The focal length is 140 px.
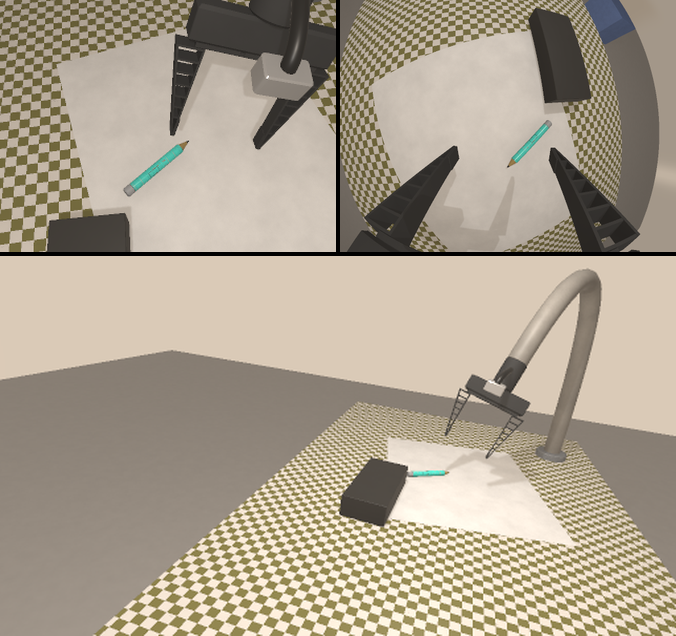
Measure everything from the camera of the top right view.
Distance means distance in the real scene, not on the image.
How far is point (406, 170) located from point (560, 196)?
35.4 centimetres

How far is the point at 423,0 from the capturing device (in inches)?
8.14

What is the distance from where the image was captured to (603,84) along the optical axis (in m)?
0.34

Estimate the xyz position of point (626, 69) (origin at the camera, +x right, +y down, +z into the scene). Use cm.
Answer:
(206.8, -99.1, 164.3)

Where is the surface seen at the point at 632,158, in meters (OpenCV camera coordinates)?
(2.159, 0.564, 1.669)

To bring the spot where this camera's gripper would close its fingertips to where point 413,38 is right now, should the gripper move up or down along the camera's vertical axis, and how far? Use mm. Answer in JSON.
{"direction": "up", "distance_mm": 224}

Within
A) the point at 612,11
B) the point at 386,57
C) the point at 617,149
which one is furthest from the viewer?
the point at 612,11

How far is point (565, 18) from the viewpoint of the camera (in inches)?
9.83

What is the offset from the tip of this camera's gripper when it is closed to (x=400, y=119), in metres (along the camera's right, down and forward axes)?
(-0.203, -0.044, 0.058)

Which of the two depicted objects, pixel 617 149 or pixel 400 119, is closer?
pixel 400 119

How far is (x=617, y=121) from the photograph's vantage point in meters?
0.36

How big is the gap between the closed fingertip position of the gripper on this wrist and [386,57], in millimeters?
325

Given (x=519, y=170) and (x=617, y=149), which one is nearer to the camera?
(x=519, y=170)

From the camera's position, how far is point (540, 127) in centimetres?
27.3

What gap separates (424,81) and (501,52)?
6.54 inches

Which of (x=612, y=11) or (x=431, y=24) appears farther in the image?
(x=612, y=11)

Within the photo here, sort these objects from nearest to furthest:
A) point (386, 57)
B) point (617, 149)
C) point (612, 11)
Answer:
1. point (386, 57)
2. point (617, 149)
3. point (612, 11)

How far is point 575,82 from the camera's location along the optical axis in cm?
24.9

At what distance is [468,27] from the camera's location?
24.2 centimetres

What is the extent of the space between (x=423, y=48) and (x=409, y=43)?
44 mm

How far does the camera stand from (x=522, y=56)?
27.2 centimetres

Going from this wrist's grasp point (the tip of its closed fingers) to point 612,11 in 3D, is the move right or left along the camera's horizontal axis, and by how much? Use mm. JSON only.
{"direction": "right", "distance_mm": 1219}

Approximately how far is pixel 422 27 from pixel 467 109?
230 mm

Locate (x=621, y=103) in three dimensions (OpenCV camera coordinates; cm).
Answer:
(168.7, -32.6, 154.7)

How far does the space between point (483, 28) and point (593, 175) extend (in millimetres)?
471

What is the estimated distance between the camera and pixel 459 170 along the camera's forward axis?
9.47 inches

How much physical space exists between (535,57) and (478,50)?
0.412 ft
